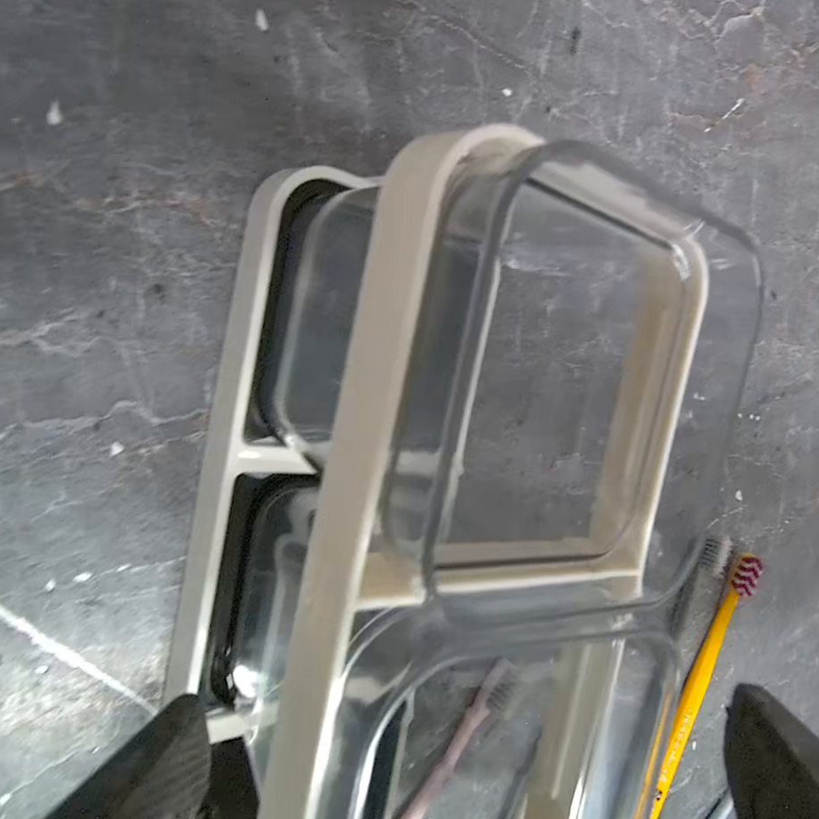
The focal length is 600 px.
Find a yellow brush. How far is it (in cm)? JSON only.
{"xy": [740, 584], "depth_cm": 36.5}
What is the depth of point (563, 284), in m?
0.248
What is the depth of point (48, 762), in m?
0.168
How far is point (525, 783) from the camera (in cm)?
29.6
